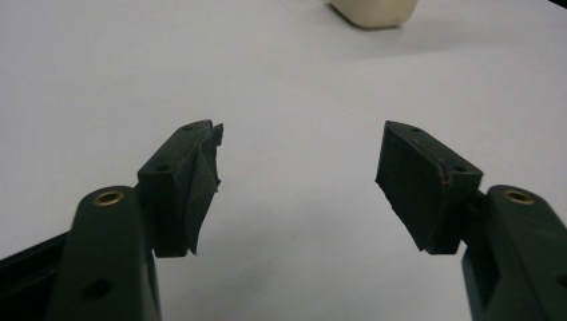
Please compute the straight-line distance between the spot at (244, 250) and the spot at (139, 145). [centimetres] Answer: 8.7
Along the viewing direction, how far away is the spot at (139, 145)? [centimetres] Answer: 16.5
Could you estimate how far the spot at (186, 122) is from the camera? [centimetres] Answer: 18.3
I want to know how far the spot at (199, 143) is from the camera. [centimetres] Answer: 9.2
